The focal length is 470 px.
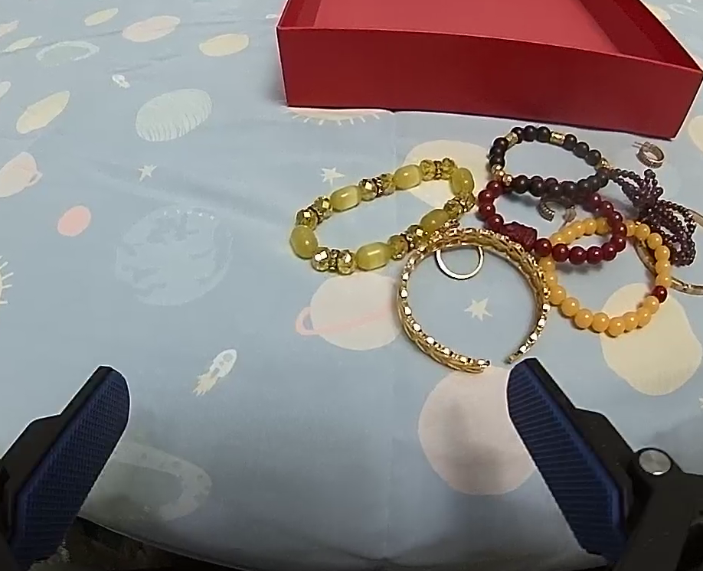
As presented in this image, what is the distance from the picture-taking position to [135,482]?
0.137m

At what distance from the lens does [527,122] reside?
0.235 m

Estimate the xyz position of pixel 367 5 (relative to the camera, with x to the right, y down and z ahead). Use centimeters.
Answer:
(1.5, -20.9, 31.1)

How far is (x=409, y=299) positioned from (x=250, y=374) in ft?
0.212

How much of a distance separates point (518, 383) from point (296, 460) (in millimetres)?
74

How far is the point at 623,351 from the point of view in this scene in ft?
0.535

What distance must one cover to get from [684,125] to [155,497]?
0.347 meters

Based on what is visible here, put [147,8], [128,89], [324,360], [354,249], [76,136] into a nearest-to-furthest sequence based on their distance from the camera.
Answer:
[324,360]
[354,249]
[76,136]
[128,89]
[147,8]

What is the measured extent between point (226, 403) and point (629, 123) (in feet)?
0.827

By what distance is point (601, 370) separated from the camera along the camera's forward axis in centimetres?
16.0

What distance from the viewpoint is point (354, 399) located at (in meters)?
0.156

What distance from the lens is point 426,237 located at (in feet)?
0.623

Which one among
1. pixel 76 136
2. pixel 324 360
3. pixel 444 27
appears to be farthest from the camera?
pixel 444 27

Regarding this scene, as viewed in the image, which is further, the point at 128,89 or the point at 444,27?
the point at 444,27

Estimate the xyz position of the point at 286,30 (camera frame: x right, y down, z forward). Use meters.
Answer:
(-0.030, -0.121, 0.200)

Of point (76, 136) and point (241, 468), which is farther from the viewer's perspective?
point (76, 136)

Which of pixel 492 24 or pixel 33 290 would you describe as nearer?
pixel 33 290

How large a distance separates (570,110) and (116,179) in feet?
0.800

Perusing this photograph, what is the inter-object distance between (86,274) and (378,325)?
0.414 ft

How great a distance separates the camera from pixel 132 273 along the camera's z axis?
183mm

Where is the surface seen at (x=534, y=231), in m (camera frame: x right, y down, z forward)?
(0.076, -0.021, 0.185)

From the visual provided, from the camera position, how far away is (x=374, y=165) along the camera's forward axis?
21.5 cm

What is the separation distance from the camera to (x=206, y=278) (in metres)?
0.182
